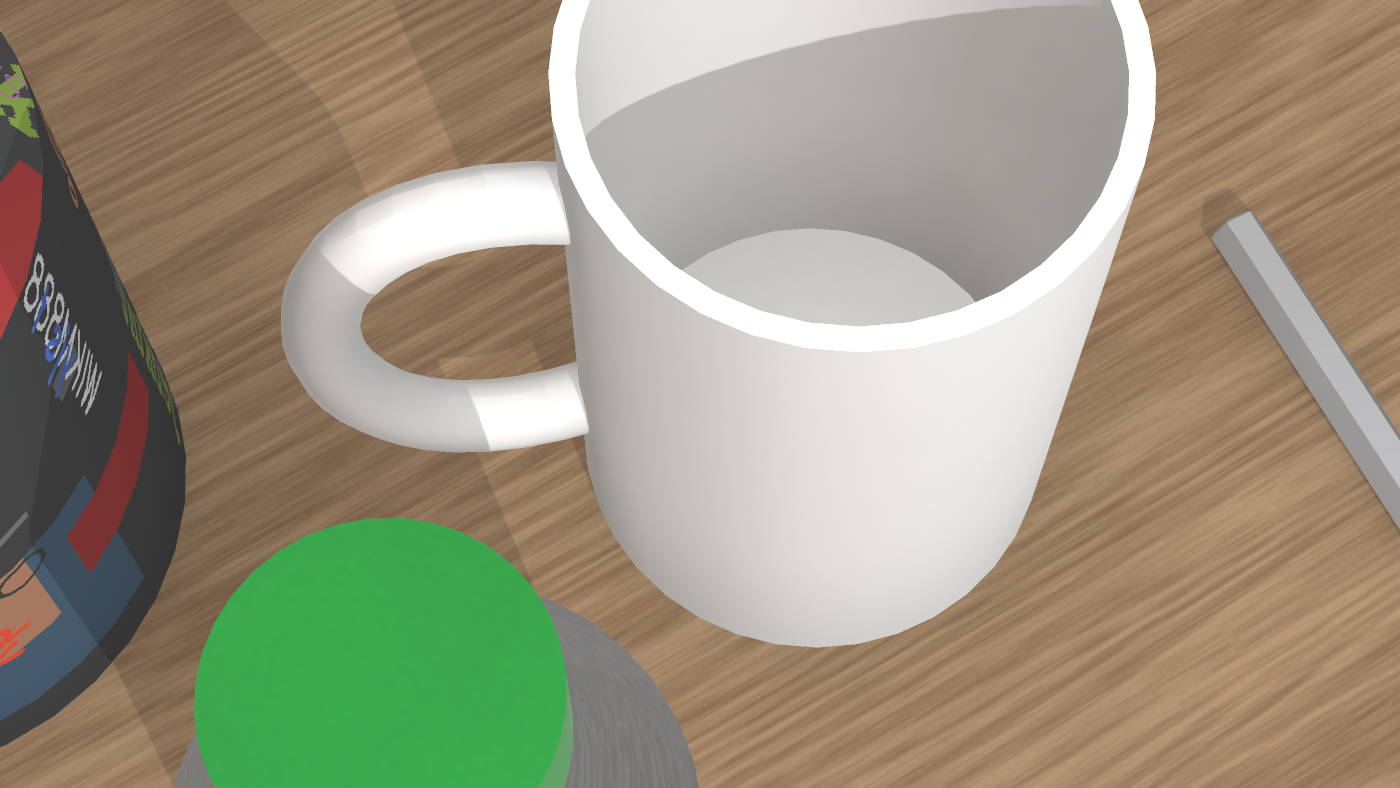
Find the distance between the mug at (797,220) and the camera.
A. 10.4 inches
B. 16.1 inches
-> B.
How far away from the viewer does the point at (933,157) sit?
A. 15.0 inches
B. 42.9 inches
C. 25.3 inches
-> A.
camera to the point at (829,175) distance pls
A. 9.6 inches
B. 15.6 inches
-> B.
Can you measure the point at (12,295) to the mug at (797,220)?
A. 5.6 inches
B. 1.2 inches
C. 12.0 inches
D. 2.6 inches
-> A.
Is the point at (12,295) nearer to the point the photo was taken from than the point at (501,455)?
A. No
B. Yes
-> B.
